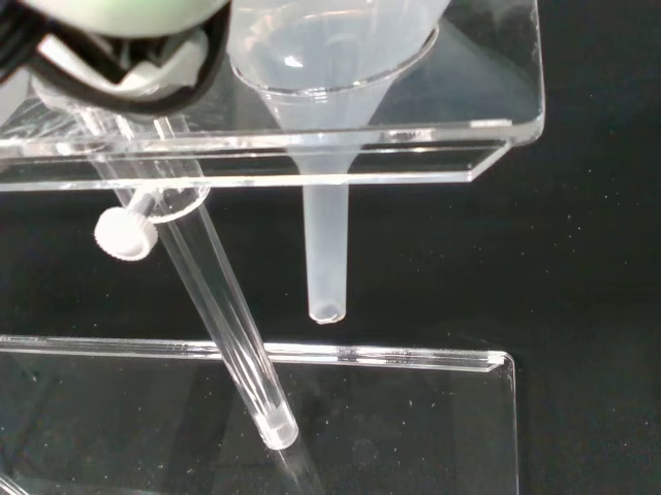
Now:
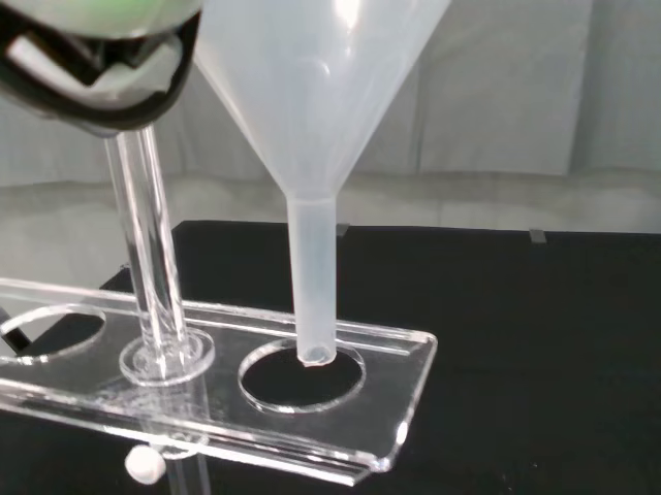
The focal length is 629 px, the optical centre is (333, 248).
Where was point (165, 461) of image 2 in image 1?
[155, 226]
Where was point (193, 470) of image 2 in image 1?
[199, 237]
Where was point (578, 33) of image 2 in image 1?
out of view
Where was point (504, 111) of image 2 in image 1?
out of view
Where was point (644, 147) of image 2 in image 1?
out of view
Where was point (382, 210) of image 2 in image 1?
out of view
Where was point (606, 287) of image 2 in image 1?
out of view
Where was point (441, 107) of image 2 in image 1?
out of view
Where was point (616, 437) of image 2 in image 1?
out of view
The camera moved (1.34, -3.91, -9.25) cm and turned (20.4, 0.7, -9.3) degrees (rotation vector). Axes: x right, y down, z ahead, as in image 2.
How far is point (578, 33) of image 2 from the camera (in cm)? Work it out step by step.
Same point in image 1: out of view, so can't triangulate
Depth by eye: about 80.0 cm
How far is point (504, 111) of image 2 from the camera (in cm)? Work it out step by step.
Same point in image 1: out of view, so can't triangulate
Depth by eye: about 86.8 cm
